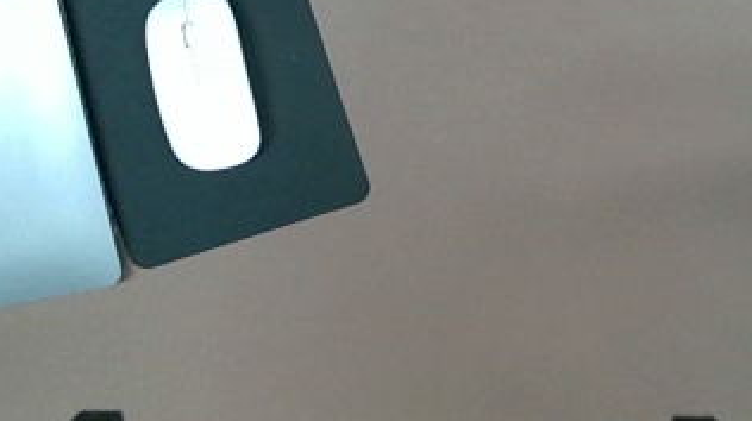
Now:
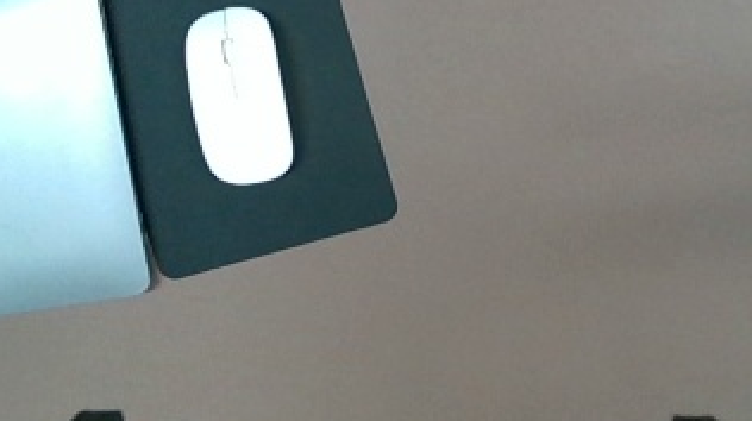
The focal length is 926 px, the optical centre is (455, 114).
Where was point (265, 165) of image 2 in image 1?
[233, 150]
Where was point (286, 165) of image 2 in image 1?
[254, 149]
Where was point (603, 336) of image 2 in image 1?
[584, 311]
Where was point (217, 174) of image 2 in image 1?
[184, 161]
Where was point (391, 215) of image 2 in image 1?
[363, 196]
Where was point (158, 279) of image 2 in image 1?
[130, 269]
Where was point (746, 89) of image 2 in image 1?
[721, 54]
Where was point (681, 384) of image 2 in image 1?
[665, 356]
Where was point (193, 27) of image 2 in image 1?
[153, 12]
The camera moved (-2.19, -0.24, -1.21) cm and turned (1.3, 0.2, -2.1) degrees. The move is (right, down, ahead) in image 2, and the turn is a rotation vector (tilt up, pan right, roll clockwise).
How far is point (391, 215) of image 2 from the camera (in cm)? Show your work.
In image 1: (363, 196)
Lens distortion: small
Without the rotation = (363, 196) rotated by (-1.3, -0.2, 2.1) degrees = (356, 214)
Parallax in x = 356 − 391 = -35 px
Pixels from centre = 356 − 455 = -99 px
Depth = (focal length × move right − pixels from centre × move ahead) ÷ parallax = (926 × (-2.19) − (-99) × (-1.21)) ÷ (-35) = (-2027.94 − 119.79) ÷ (-35) = -2147.73 ÷ (-35) = 61.4 cm
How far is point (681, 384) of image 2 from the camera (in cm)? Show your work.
In image 1: (665, 356)
Lens distortion: small
Without the rotation = (665, 356) rotated by (-1.3, -0.2, 2.1) degrees = (653, 386)
Parallax in x = 653 − 681 = -28 px
Pixels from centre = 653 − 455 = 198 px
Depth = (focal length × move right − pixels from centre × move ahead) ÷ parallax = (926 × (-2.19) − 198 × (-1.21)) ÷ (-28) = (-2027.94 − (-239.58)) ÷ (-28) = -1788.36 ÷ (-28) = 63.9 cm
